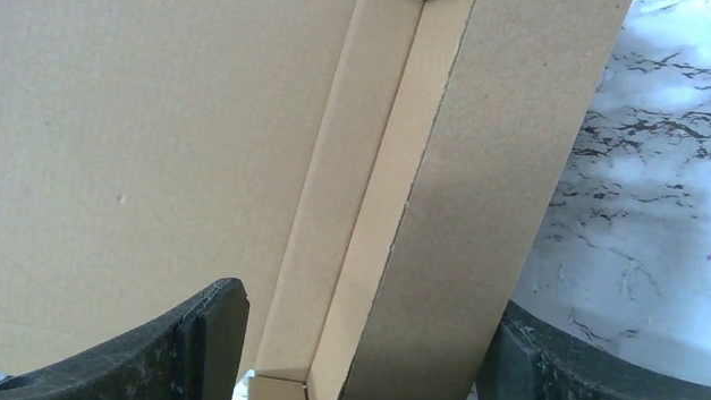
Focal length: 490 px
gripper lateral delta to the box located at [288, 122] = Left: 3.0 cm
end effector approach distance the box located at [288, 122] = 8.8 cm
